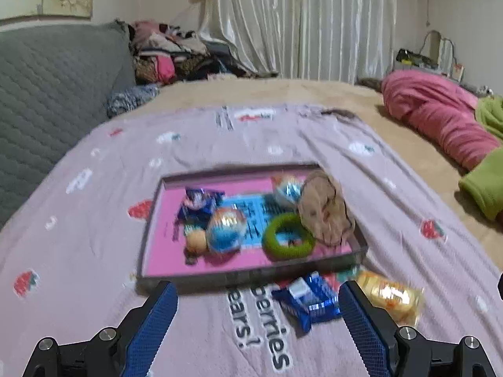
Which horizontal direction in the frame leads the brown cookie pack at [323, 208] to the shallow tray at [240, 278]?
Left

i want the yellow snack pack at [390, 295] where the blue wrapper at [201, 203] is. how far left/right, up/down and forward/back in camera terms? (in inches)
9.5 inches to the left, 4.4 inches up, 5.3 inches forward

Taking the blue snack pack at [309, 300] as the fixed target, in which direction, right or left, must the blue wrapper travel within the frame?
Right

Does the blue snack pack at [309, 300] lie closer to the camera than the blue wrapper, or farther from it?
Closer

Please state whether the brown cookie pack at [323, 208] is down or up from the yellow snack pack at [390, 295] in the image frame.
Up

